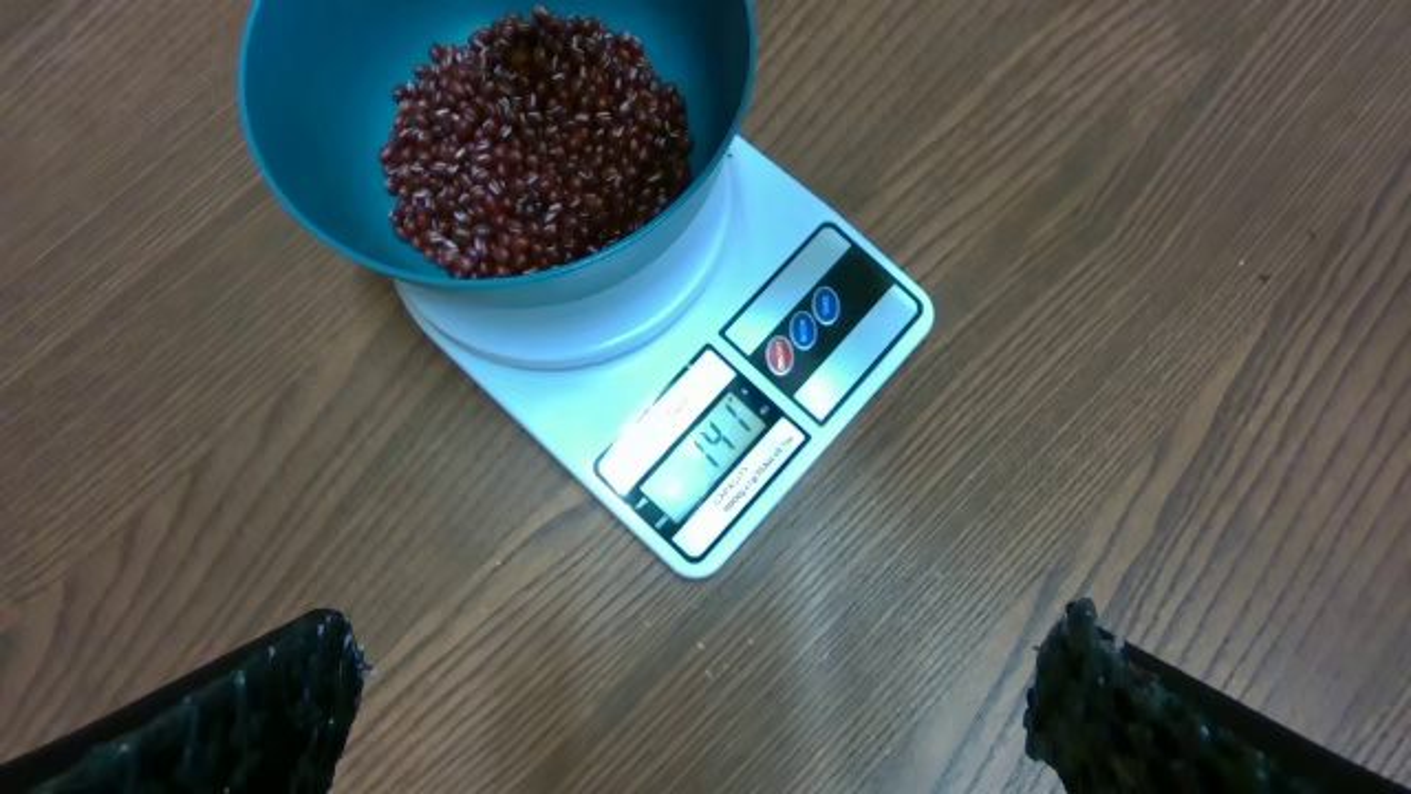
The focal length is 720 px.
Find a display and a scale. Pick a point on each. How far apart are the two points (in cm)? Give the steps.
Display: at (728, 428), depth ≈ 28.0 cm
Scale: at (688, 382), depth ≈ 28.2 cm
Offset across the image ≈ 2.4 cm
Depth offset = 28.2 - 28.0 = 0.2 cm
Straight-line distance = sqrt(offset across the image^2 + depth offset^2) = sqrt(2.4^2 + 0.2^2) = 2.4 cm
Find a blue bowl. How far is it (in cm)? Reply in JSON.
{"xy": [331, 51], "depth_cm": 25.9}
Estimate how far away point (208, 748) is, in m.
0.068
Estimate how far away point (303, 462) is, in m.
0.299
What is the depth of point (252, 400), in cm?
30.7
